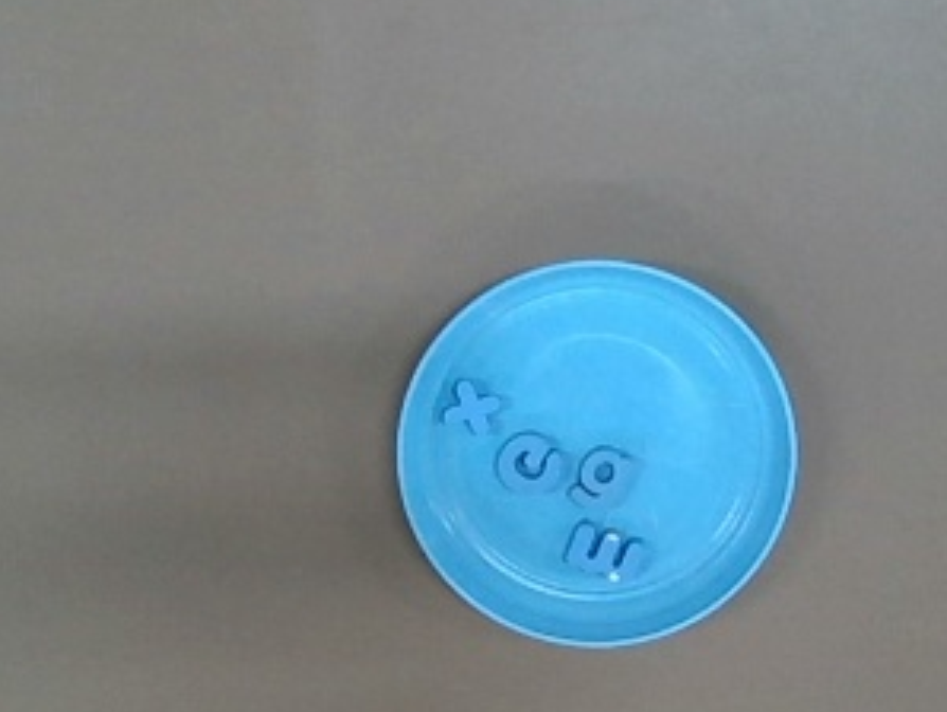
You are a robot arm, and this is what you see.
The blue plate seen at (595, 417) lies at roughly 62.7 centimeters from the camera.
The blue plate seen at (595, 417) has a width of 19.8 centimeters.
